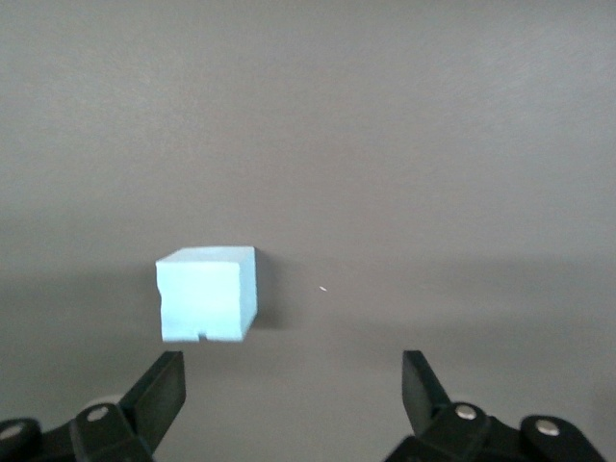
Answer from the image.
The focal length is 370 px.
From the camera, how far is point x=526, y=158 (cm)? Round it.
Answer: 32cm
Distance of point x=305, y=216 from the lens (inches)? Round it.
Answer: 13in
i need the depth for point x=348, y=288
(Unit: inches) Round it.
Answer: 13in
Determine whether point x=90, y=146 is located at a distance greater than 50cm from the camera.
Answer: No
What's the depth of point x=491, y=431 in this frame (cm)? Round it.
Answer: 10cm
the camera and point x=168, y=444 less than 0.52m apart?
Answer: Yes
